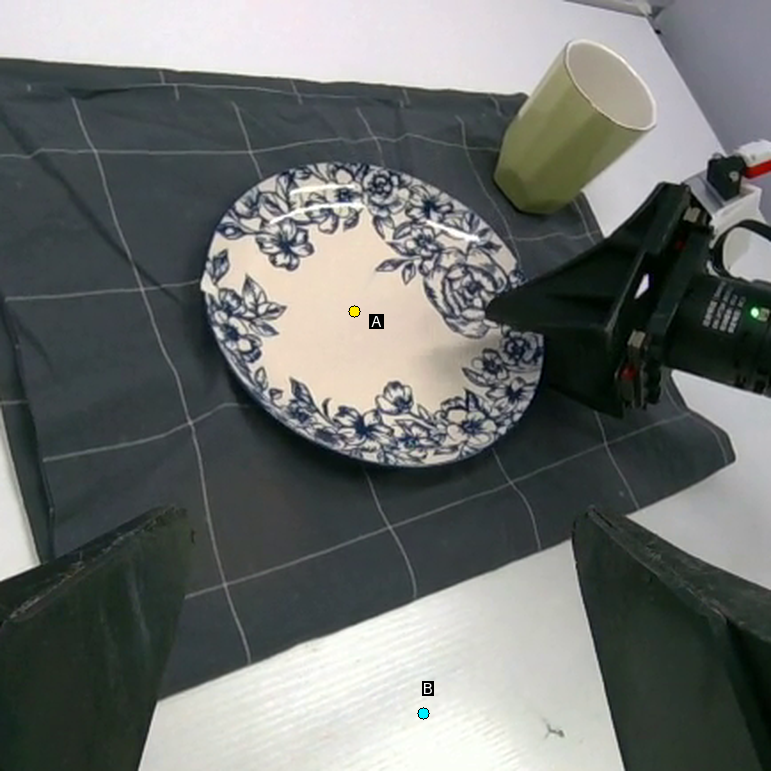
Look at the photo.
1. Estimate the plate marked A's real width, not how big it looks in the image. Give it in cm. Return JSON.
{"value_cm": 21.6}
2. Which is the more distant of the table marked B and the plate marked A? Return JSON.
{"value": "plate"}
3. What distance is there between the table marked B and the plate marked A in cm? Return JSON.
{"value_cm": 23.8}
